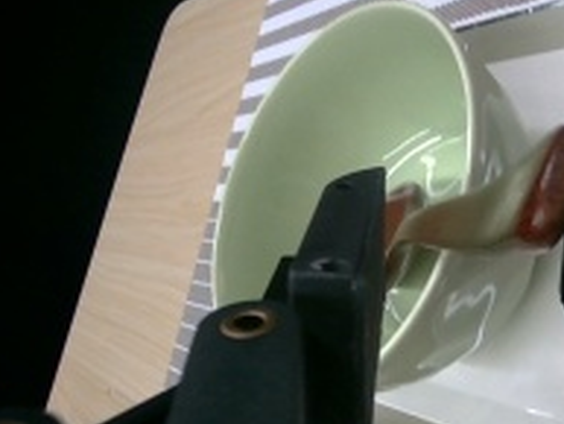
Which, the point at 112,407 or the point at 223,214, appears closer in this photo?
the point at 223,214

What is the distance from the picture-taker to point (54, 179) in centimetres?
110.6

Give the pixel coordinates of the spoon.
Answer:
(527,197)

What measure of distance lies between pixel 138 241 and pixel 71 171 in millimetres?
658

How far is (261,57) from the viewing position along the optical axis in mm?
420

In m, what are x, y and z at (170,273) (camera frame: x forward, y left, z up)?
(0.444, 0.070, -0.039)

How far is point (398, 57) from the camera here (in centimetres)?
20.7

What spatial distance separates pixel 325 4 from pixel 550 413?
0.266m

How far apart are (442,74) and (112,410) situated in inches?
13.88

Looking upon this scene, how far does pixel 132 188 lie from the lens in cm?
55.3

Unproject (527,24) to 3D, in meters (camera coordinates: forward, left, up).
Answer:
(0.210, -0.086, 0.066)

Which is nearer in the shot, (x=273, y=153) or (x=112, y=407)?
(x=273, y=153)

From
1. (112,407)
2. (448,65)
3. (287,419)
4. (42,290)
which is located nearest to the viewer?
(287,419)

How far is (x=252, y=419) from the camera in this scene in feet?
0.196

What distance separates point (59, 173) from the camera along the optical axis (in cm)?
111.1

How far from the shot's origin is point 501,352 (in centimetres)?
19.9

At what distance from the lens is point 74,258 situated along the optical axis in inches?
44.25

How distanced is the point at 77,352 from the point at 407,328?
17.90 inches
